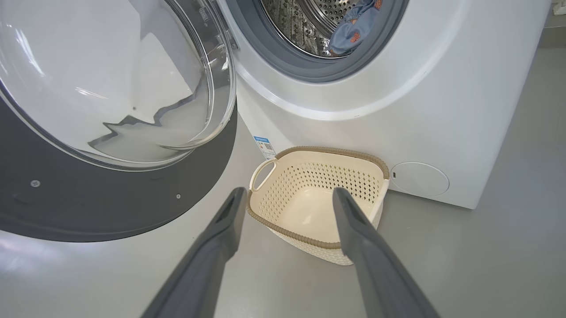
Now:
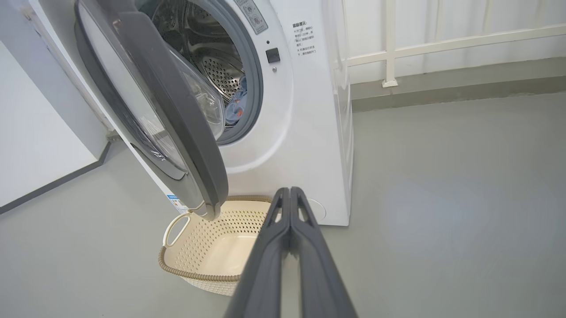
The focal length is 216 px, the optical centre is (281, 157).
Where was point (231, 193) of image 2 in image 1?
[321, 144]
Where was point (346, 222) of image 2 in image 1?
[472, 204]
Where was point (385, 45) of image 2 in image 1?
out of view
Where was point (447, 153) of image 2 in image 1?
out of view
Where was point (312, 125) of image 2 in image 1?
[489, 56]
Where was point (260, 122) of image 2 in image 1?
[390, 48]
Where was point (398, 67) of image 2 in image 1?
out of view
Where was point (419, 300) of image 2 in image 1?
out of view
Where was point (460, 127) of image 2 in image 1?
out of view
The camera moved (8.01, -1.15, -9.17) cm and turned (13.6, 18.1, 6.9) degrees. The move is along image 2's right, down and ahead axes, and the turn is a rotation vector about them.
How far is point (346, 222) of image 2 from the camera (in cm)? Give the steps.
Same point in image 1: (472, 204)
Lens distortion: too large to triangulate
Depth by eye ≈ 55.4 cm
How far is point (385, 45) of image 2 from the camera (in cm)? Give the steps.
Same point in image 1: out of view, so can't triangulate
Depth by eye ≈ 97.6 cm
